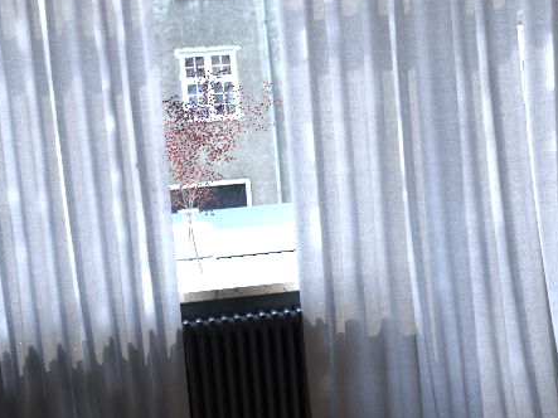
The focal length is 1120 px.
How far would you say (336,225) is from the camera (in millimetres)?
3974

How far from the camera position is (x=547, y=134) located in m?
4.09

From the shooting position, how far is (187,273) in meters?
4.11

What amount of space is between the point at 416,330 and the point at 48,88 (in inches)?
61.5

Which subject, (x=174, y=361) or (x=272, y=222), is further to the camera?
(x=272, y=222)

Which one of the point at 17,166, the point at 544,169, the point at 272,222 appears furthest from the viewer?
the point at 272,222

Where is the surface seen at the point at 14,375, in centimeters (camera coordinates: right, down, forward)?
(-92, 58, 387)

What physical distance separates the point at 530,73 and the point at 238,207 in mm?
1209

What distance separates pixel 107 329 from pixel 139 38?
1015mm

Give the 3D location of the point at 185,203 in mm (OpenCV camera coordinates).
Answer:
(-345, -20, 4154)

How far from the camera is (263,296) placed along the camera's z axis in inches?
165

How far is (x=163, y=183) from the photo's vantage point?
393 centimetres

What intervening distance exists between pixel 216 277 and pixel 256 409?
0.51 metres

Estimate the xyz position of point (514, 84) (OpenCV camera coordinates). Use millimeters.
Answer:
(849, -446, 4044)

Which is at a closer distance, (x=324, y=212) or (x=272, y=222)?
(x=324, y=212)

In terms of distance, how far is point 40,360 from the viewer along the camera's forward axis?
389 centimetres

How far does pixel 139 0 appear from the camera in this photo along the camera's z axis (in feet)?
12.6

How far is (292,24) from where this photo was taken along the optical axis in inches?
154

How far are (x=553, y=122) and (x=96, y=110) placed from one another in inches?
64.8

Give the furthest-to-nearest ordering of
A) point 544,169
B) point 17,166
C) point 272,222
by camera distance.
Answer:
point 272,222
point 544,169
point 17,166

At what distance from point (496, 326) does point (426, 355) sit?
28cm

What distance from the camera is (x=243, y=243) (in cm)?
437
